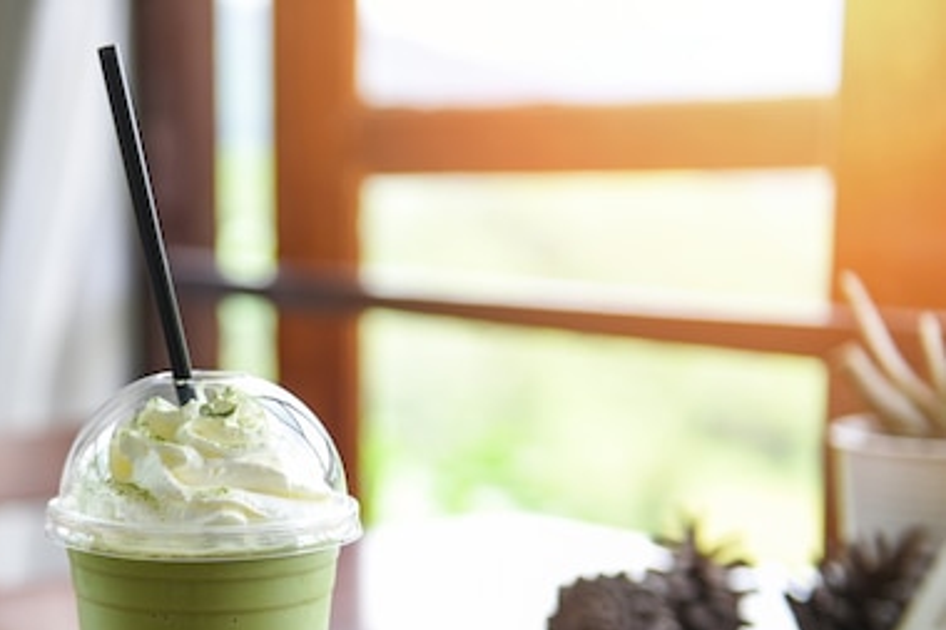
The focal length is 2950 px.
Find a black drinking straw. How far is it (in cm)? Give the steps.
Position in the image: (148, 222)
Endpoints: (108, 46), (187, 402)
Apparent size = √((187 − 108)² + (402 − 46)²) = 365 px
Real size ≈ 11.2 cm
Distance = focal length × real size ÷ apparent size = 2950 × 11.2 ÷ 365 = 90.5 cm
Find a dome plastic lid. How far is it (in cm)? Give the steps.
Position in the image: (202, 474)
Endpoints: (60, 479), (344, 474)
Apparent size = √((344 − 60)² + (479 − 474)²) = 284 px
Real size ≈ 8.7 cm
Distance = focal length × real size ÷ apparent size = 2950 × 8.7 ÷ 284 = 90.4 cm
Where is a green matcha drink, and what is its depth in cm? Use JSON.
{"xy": [205, 623], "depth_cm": 89.2}
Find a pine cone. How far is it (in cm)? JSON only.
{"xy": [860, 601], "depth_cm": 127.8}
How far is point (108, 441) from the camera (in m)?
0.92
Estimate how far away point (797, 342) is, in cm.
175.3
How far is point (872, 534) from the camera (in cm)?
132.3
